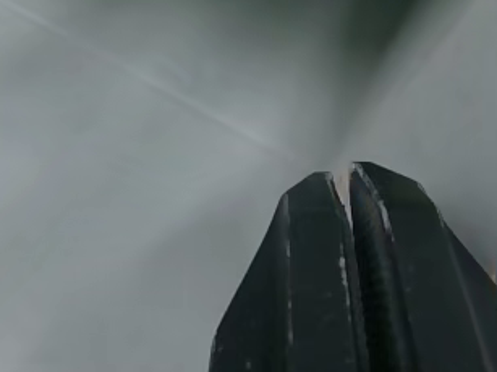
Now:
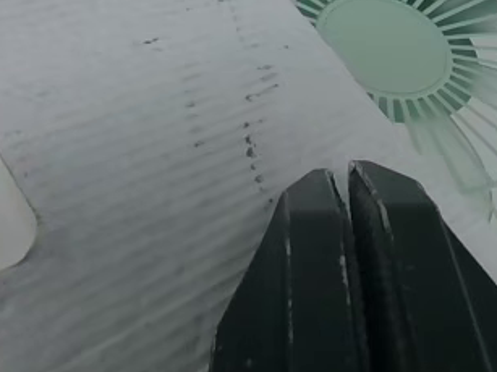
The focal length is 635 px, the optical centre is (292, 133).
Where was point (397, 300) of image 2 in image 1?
on the gripper
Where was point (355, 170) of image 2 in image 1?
on the gripper
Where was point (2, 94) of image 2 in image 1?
out of view
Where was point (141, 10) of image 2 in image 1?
out of view
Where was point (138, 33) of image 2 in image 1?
out of view
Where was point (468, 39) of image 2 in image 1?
out of view
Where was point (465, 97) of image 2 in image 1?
out of view
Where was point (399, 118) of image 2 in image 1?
out of view
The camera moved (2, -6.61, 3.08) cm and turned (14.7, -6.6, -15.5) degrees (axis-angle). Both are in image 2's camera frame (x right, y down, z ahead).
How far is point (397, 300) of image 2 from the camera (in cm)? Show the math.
Match in image 1: it moves with the camera, so can't triangulate
Depth by eye ≈ 6.6 cm
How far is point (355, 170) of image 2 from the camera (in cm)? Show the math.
Match in image 1: it moves with the camera, so can't triangulate
Depth by eye ≈ 9.6 cm
